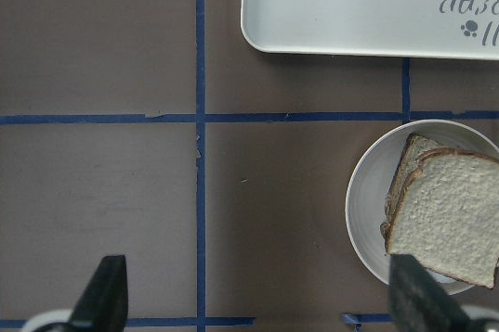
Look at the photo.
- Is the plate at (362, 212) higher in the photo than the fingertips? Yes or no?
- Yes.
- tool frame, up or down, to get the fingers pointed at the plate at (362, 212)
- You'd move down.
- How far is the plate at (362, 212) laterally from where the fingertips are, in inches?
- Best guess: 5.9 in right.
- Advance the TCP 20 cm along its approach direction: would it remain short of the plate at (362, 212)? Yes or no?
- yes
